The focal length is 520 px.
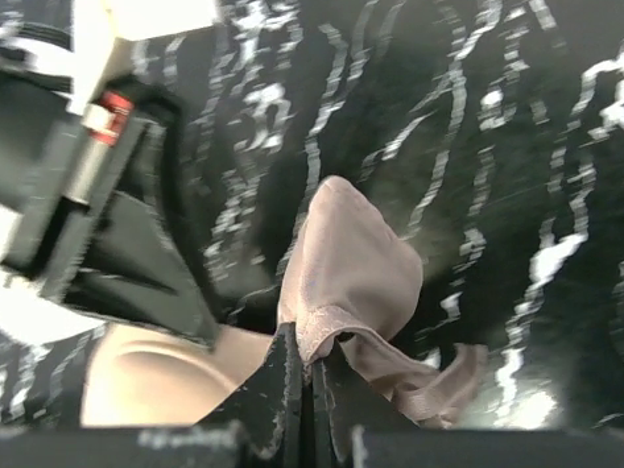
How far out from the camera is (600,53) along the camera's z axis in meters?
0.241

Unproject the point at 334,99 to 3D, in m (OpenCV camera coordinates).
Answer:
(0.013, -0.078, 0.307)

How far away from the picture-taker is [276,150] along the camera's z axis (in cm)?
32.4

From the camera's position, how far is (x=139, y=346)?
256mm

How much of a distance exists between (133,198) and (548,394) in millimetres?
209

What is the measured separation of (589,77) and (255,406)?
0.761ft

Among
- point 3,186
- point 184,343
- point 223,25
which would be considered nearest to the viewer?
point 3,186

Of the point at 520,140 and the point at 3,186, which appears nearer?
the point at 3,186

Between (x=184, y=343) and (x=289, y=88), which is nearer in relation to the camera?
(x=184, y=343)

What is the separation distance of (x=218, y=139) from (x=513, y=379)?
0.232 metres

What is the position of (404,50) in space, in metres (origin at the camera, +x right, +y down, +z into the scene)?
(0.050, -0.100, 0.288)

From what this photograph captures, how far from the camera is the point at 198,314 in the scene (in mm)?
252

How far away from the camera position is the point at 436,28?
0.920 ft

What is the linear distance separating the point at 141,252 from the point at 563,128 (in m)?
0.205

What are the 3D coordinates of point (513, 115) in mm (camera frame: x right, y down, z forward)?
(99, -58, 257)

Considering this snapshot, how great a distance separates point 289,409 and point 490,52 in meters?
0.236

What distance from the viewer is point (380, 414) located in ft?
0.271

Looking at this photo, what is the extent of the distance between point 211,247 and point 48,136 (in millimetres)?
151

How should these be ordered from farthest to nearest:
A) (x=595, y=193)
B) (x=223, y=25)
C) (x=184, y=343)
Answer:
1. (x=223, y=25)
2. (x=184, y=343)
3. (x=595, y=193)

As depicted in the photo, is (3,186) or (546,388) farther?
(546,388)

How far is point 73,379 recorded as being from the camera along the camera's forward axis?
40.5 centimetres

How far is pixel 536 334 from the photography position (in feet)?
0.801

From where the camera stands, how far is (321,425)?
78mm
